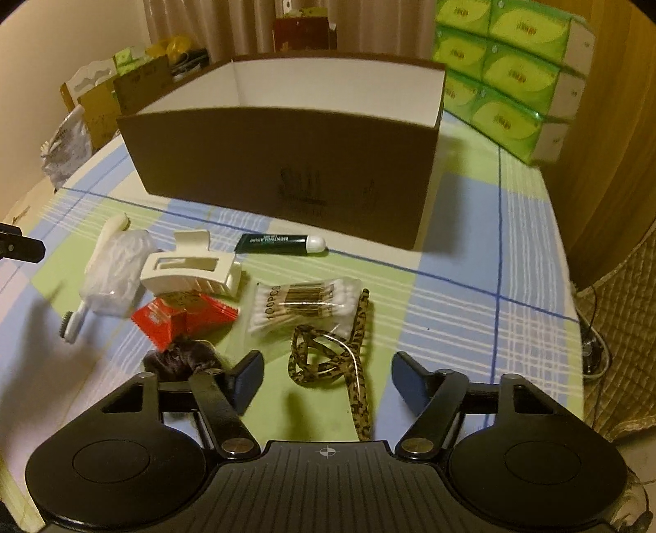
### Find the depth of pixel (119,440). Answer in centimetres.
The depth is 5.0 centimetres.

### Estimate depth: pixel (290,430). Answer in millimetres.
Approximately 174 millimetres.

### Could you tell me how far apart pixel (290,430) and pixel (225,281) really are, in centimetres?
11.5 centimetres

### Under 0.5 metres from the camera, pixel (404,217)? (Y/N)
Y

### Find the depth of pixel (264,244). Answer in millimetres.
It's 262 millimetres away.

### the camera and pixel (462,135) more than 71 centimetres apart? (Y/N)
N

